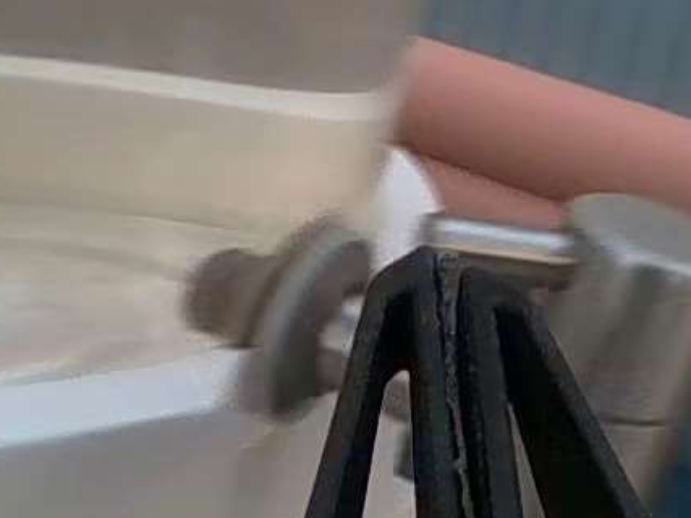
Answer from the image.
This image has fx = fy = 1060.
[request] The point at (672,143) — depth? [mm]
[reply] 969mm
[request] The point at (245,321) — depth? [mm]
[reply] 156mm
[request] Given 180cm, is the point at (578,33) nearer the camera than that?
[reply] yes
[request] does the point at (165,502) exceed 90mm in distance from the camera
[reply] yes
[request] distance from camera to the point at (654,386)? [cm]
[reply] 15.6cm
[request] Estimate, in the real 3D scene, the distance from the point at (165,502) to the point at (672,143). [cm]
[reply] 89.5cm
